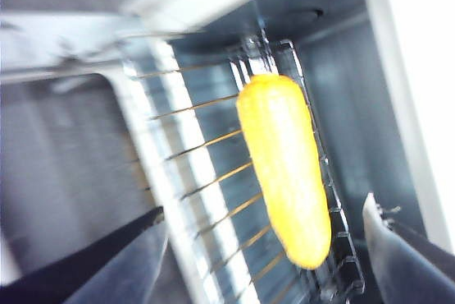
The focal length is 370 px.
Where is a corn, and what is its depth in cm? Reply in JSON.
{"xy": [274, 113], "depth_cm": 21.8}
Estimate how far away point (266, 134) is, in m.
0.221
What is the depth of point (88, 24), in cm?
23.6
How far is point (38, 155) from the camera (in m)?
0.218
